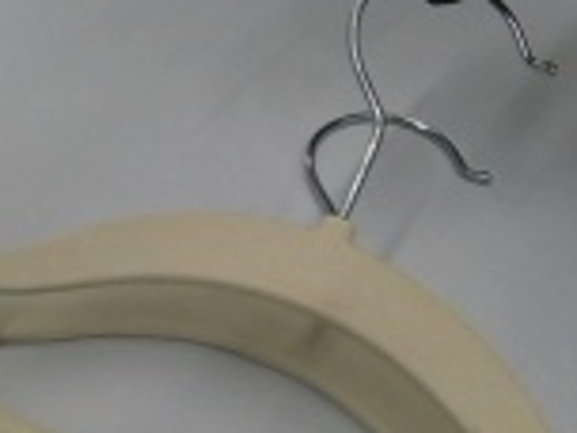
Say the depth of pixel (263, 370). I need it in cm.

It's 19.7 centimeters away.

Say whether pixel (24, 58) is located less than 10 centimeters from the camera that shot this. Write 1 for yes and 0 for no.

0

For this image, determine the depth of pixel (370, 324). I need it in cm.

Around 17.5 centimeters.

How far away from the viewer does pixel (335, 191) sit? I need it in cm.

About 24.0 centimeters.

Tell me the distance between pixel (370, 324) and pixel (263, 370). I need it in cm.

Roughly 3.5 centimeters in a straight line.

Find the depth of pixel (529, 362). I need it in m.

Depth: 0.210 meters.

